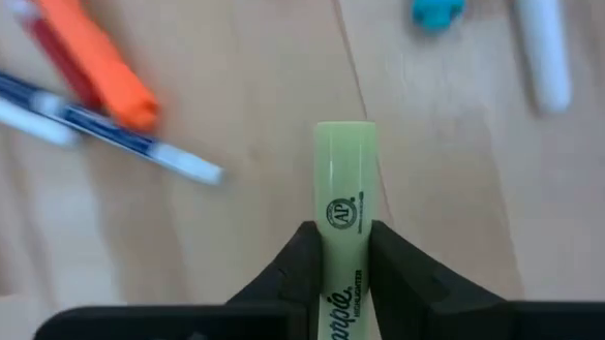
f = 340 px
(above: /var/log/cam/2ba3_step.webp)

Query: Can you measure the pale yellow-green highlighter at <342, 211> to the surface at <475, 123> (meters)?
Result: 0.073 meters
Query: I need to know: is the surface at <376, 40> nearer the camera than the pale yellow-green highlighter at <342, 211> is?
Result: Nope
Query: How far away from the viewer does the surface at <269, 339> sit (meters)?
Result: 0.036 meters
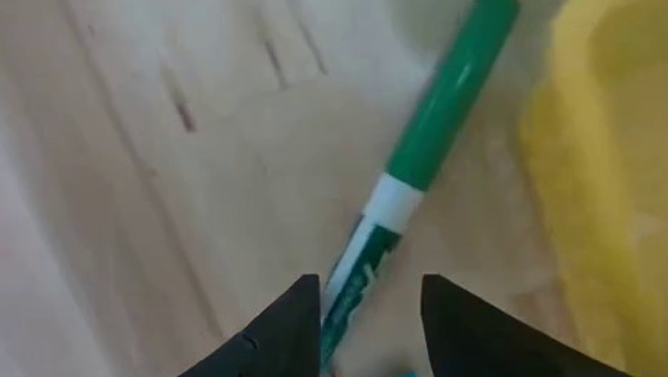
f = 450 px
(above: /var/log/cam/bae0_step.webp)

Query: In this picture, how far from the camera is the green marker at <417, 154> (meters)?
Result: 0.108 meters
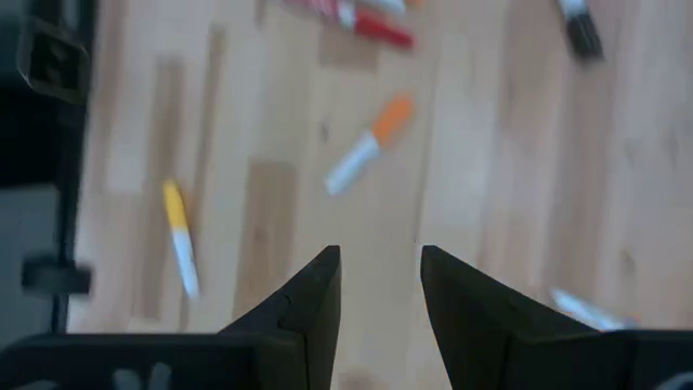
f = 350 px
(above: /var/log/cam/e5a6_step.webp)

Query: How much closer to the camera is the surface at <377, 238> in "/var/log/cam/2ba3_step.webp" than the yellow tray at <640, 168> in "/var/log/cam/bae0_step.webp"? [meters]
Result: 0.021 meters
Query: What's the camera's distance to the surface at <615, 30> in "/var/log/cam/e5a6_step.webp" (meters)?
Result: 0.241 meters
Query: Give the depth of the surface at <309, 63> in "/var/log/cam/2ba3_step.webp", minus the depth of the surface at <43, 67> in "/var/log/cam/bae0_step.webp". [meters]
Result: 0.022 meters
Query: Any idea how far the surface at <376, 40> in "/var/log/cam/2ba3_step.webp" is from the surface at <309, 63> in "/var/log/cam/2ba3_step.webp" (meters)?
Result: 0.028 meters
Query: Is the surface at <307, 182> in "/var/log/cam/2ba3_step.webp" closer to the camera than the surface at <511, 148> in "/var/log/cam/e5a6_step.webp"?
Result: Yep
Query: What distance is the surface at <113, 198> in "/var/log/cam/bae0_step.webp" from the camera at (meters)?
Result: 0.120 meters
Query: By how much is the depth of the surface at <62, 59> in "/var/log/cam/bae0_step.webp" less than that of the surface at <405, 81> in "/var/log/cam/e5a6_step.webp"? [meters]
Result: 0.141 meters
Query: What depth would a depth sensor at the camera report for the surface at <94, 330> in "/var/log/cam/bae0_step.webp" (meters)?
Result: 0.124 meters
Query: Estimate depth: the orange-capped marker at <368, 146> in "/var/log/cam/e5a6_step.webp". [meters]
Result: 0.259 meters
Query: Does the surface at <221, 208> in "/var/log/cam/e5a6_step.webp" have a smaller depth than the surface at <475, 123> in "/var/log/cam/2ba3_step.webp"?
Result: Nope
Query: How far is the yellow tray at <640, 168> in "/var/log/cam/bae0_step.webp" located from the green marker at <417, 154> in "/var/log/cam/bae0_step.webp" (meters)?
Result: 0.055 meters
